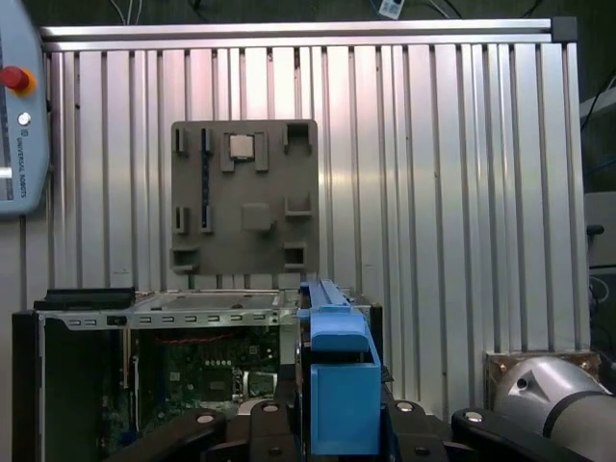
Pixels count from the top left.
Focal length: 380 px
Find the difference in distance from the camera, the spot at pixel x=613, y=349 versus the spot at pixel x=490, y=56.
A. 41 cm
B. 81 cm
B
Give an estimate of the distance between the spot at pixel x=120, y=344 and the spot at pixel x=490, y=56.
A. 67 cm
B. 44 cm
A
Please estimate how far the spot at pixel x=297, y=139 lies from the spot at pixel x=144, y=107.
A. 23 cm
B. 50 cm
C. 10 cm
A
